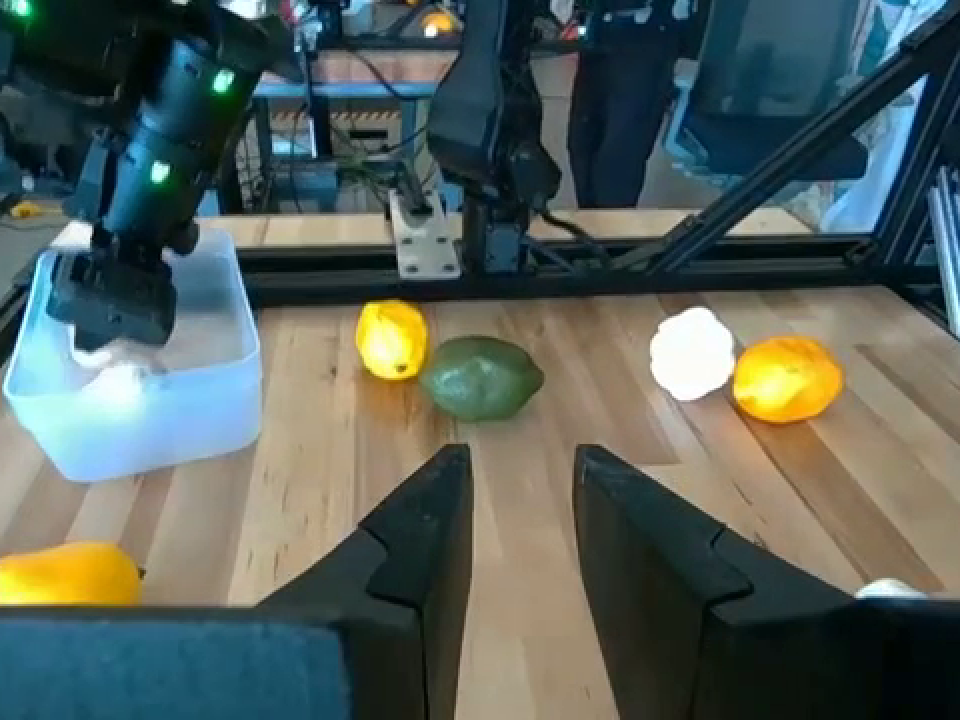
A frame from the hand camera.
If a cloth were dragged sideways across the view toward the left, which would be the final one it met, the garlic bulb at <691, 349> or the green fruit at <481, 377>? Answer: the green fruit
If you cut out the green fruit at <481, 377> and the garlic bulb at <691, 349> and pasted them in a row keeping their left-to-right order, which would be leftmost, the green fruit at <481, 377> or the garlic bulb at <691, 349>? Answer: the green fruit
